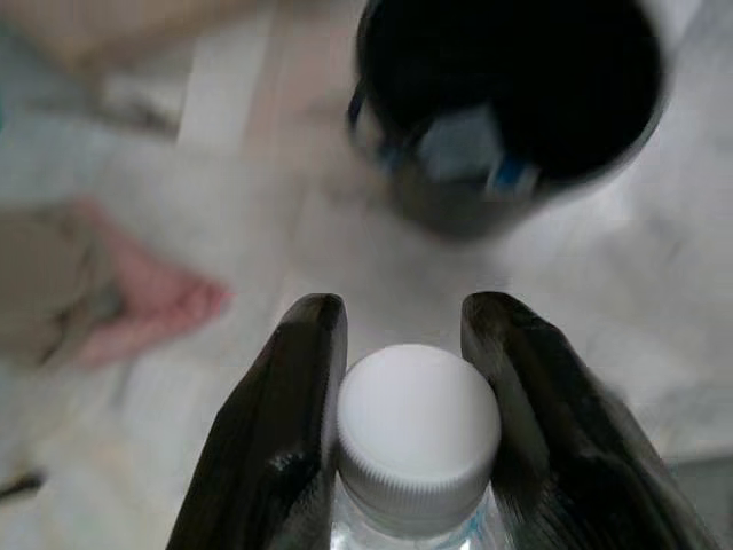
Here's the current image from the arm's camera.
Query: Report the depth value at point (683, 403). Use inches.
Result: 26.2 in or so.
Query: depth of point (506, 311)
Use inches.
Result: Looks like 3.2 in.
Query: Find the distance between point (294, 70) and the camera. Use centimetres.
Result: Approximately 83.7 cm.
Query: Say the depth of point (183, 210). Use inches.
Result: Its depth is about 31.8 in.
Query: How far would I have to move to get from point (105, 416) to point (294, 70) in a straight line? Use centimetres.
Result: About 65.7 cm, straight-line.
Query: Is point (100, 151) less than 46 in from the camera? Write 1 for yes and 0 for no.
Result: 1
